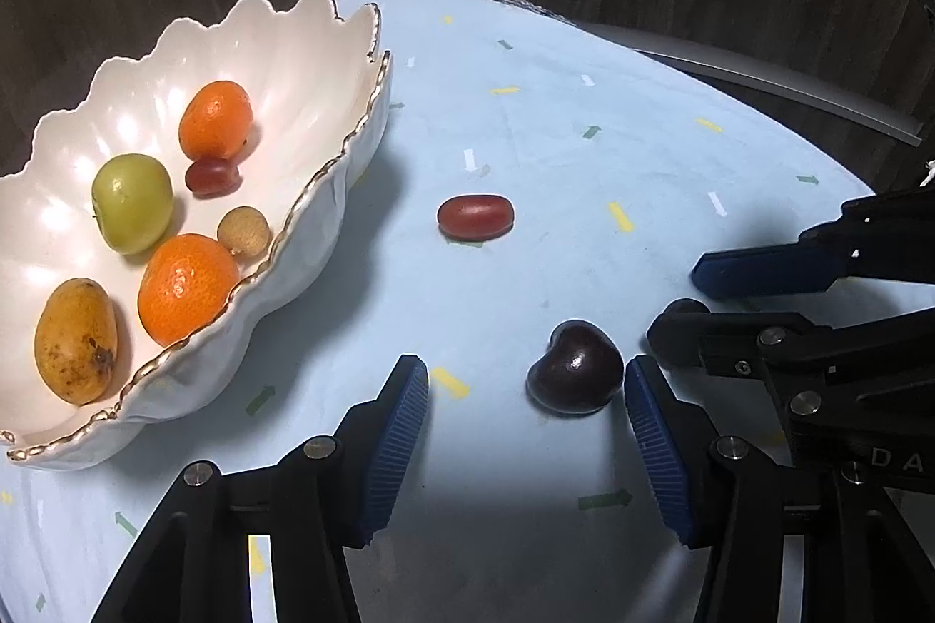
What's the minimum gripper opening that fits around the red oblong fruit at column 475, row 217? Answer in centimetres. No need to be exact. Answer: 2
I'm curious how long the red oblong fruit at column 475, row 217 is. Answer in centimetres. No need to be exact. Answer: 3
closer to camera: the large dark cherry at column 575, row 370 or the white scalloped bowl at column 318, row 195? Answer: white scalloped bowl
